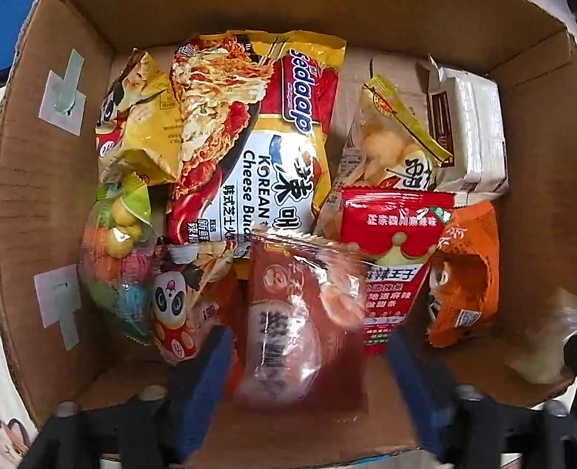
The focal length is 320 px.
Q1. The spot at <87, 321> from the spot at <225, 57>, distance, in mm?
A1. Roughly 193 millimeters.

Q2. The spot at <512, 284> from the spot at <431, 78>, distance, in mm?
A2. Roughly 179 millimeters.

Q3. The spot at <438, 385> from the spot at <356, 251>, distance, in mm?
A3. Roughly 90 millimeters.

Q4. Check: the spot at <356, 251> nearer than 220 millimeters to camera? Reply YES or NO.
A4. YES

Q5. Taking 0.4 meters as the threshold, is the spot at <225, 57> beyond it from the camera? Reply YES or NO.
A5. NO

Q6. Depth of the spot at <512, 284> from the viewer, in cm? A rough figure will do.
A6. The spot at <512, 284> sits about 21 centimeters away.

